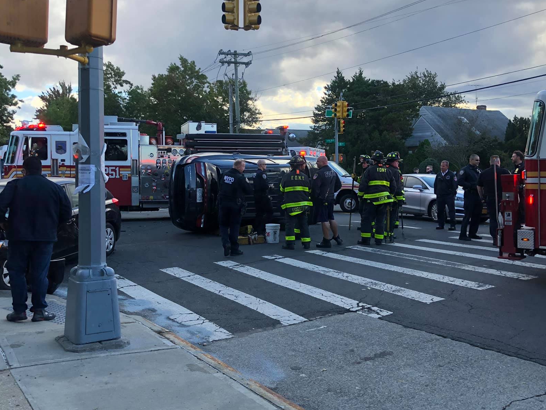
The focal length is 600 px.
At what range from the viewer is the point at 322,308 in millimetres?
7716

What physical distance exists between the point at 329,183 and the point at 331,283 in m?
3.95

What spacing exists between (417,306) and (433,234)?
290 inches

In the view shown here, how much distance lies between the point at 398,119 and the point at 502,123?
1753 cm

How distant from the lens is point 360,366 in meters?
5.60

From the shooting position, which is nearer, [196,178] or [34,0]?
[34,0]

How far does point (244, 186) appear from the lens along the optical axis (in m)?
11.3

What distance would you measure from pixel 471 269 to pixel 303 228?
361cm

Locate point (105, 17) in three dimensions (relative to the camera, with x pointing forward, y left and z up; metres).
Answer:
(5.08, 1.44, 1.61)

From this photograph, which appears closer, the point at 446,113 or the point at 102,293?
the point at 102,293

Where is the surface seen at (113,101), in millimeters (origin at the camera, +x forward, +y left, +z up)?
(56505, 15172, 9859)

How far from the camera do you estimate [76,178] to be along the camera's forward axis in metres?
5.64

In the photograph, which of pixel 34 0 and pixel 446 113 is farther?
pixel 446 113

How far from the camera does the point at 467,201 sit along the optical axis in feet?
45.5

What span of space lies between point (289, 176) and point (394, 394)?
7.64 m

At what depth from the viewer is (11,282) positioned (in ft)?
21.6

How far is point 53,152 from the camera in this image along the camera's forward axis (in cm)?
1838

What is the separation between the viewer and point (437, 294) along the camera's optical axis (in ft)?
27.0

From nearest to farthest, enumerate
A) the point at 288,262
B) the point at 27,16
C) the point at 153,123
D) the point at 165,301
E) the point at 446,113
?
the point at 27,16 < the point at 165,301 < the point at 288,262 < the point at 153,123 < the point at 446,113

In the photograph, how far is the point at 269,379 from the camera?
5.30 metres

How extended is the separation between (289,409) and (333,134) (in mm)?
56665

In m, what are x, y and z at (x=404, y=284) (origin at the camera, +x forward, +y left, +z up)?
(8.93, -1.95, -1.17)

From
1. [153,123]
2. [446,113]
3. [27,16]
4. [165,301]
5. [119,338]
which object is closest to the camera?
[27,16]
